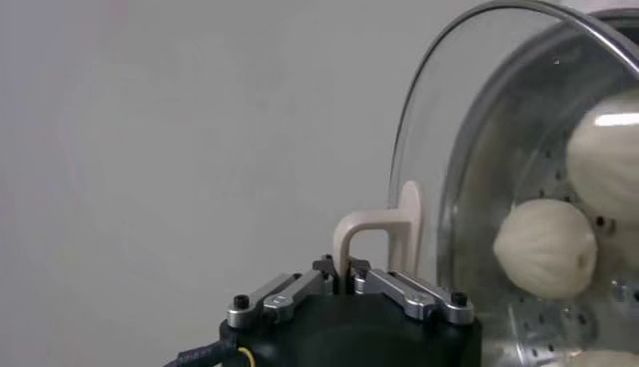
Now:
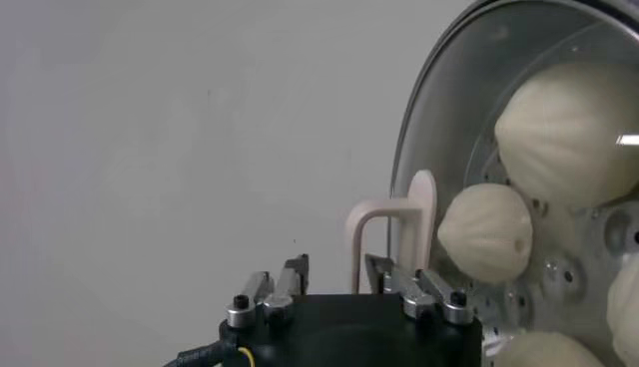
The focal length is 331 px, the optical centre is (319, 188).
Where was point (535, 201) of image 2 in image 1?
[600, 219]
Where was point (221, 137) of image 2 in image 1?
[268, 141]
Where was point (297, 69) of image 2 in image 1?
[344, 78]
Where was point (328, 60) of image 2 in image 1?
[376, 70]
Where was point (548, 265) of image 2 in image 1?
[615, 284]
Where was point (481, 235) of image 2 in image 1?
[542, 250]
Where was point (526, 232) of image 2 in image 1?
[590, 250]
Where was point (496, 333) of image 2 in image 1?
[551, 350]
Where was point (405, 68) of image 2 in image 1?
[452, 80]
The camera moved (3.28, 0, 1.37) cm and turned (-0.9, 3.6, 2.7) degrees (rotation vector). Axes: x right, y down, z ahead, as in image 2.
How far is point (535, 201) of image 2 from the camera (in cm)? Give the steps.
Same point in image 1: (600, 219)
Lens distortion: small
Without the rotation = (600, 219) rotated by (0.9, -3.6, -2.7) degrees = (567, 200)
Parallax in x = 567 - 535 = 32 px
Pixels from centre = 567 - 319 = 248 px
Depth = (focal length * move right - pixels from centre * move ahead) / parallax = (331 * 3.28 - 248 * 1.37) / 32 = (1085.68 - 339.76) / 32 = 745.92 / 32 = 23.3 cm
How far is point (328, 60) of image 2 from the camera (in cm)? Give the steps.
Same point in image 1: (376, 70)
Lens distortion: small
Without the rotation = (376, 70) rotated by (0.9, -3.6, -2.7) degrees = (349, 63)
Parallax in x = 349 - 328 = 21 px
Pixels from centre = 349 - 319 = 30 px
Depth = (focal length * move right - pixels from centre * move ahead) / parallax = (331 * 3.28 - 30 * 1.37) / 21 = (1085.68 - 41.1) / 21 = 1044.58 / 21 = 49.7 cm
